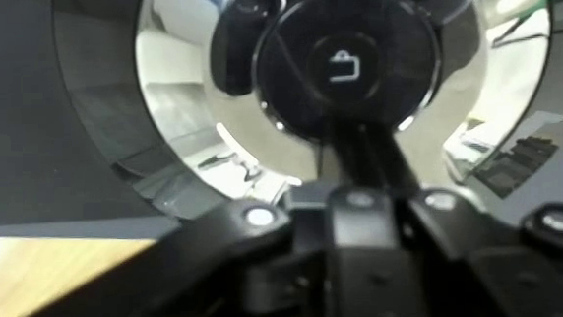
Input: The point at 319,254 and the point at 492,98: which one is nearer to the camera? Use a full sentence.
Output: In the comparison between the point at 319,254 and the point at 492,98, the closer to the camera is the point at 319,254.
Input: Of the point at 381,173 and the point at 247,114, which lies nearer to the camera? Use a full sentence.
Output: Of the point at 381,173 and the point at 247,114, nearest the camera position is the point at 381,173.
Input: Taking depth into account, what's the distance between the point at 492,98 and the cup-marked button at 348,53? No need to be exact. Use a full sentence.
Output: The direct distance between the point at 492,98 and the cup-marked button at 348,53 works out to 0.04 meters.
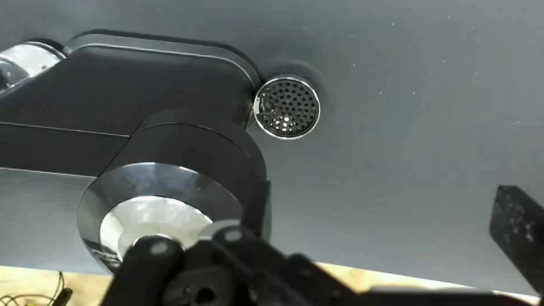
Input: The coffee machine at 181,86 and the round drip tray at 288,107: which one is nearer to the camera? Use a full sentence.
Output: In the comparison between the coffee machine at 181,86 and the round drip tray at 288,107, the closer to the camera is the coffee machine.
Input: Of the point at 455,43 and the point at 159,146, which lies nearer to the camera? Use a full sentence.
Output: Of the point at 455,43 and the point at 159,146, nearest the camera position is the point at 159,146.
Input: Taking depth into account, what's the distance between the round drip tray at 288,107 and the coffee machine at 181,86? No need to be exact. Use a full sentence.
Output: The direct distance between the round drip tray at 288,107 and the coffee machine at 181,86 works out to 0.15 meters.
